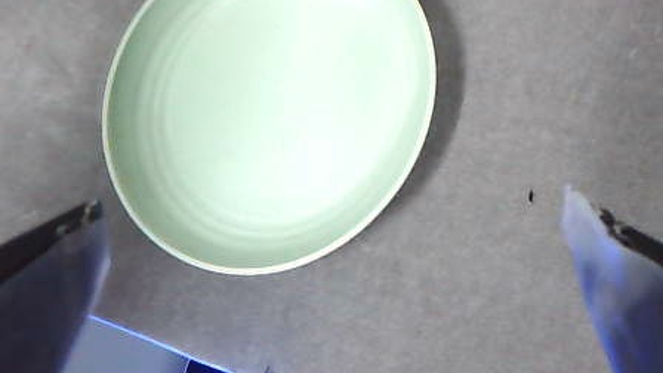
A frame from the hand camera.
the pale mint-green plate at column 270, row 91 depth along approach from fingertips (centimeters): 24.9
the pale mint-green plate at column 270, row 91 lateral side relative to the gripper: left
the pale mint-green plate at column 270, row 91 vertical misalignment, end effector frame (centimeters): down 7.0
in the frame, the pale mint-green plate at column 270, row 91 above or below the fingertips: above
